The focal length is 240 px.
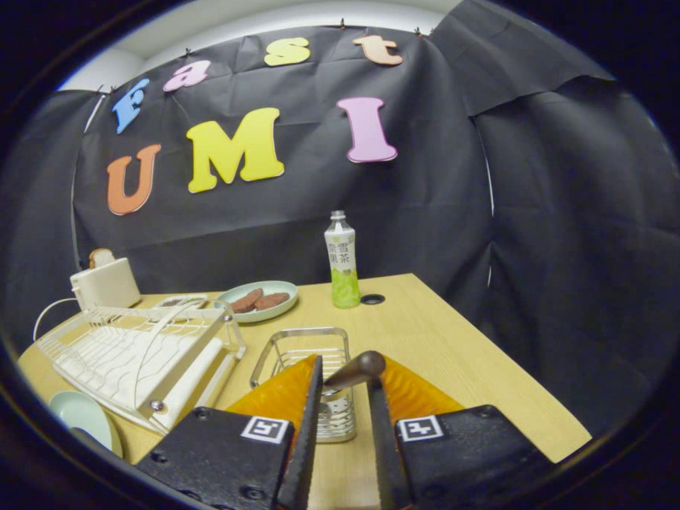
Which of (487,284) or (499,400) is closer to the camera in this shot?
(499,400)

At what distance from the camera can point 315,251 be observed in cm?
75.8

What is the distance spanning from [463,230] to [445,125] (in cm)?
45.2

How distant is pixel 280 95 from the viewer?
66.0 cm

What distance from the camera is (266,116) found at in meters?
0.670

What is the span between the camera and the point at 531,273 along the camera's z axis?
0.556 meters

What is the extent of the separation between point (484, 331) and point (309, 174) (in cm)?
94.1

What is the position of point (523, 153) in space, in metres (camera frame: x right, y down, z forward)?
(0.557, -0.366, 0.496)

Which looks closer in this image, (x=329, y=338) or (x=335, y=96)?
(x=329, y=338)

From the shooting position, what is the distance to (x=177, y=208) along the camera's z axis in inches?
27.12

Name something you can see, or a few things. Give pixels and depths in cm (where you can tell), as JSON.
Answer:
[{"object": "white dish rack", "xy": [131, 355]}, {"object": "pale green plate", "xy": [84, 417]}, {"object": "green drink bottle", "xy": [343, 260], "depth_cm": 44.4}, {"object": "wire basket", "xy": [302, 347]}, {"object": "cream toaster", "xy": [105, 282]}, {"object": "spoon", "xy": [360, 367]}]

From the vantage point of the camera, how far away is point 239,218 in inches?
28.44

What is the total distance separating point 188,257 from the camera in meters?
0.723

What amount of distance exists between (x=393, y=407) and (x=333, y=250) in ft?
1.245

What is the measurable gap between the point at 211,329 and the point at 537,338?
83.3cm

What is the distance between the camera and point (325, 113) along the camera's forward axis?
2.251ft

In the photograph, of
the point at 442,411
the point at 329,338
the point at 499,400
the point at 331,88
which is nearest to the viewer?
the point at 442,411

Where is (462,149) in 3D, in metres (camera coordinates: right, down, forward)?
(0.434, -0.438, 0.693)
